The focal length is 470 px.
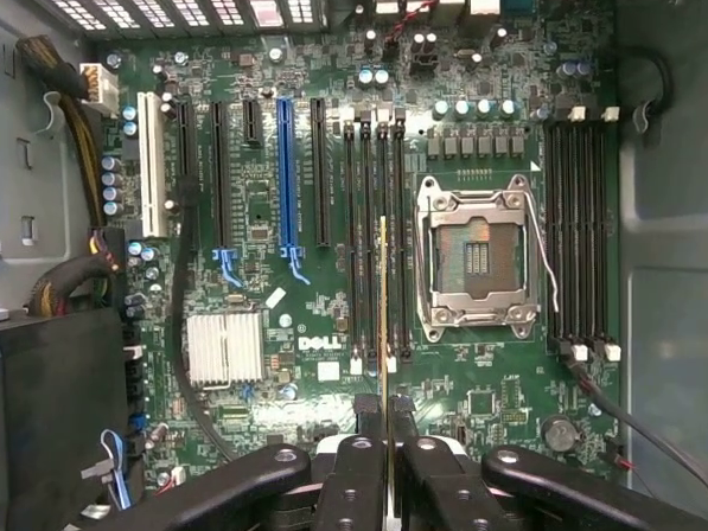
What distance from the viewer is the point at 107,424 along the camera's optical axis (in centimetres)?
24.7

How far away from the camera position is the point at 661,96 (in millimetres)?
256

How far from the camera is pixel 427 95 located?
0.948ft

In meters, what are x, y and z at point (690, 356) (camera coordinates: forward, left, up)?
(0.237, -0.173, -0.047)

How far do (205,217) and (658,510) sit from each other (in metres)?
0.265

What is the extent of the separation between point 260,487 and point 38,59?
0.769ft

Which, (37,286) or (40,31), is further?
(40,31)

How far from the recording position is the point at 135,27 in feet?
0.896

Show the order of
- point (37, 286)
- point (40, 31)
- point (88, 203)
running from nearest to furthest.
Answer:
point (37, 286), point (40, 31), point (88, 203)

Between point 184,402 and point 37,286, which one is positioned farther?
point 184,402

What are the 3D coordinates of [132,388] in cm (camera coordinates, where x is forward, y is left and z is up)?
(28.8, 13.8, -7.6)

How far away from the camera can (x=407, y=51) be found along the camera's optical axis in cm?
28.8

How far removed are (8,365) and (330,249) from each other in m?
0.171

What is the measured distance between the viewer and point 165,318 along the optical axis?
29.3 cm

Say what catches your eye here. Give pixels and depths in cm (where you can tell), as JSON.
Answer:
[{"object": "motherboard", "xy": [272, 285], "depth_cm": 29.2}, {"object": "ram", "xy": [384, 321]}]

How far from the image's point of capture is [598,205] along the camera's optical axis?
287 mm

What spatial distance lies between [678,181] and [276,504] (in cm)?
25.8

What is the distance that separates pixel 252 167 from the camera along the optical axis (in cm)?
29.0
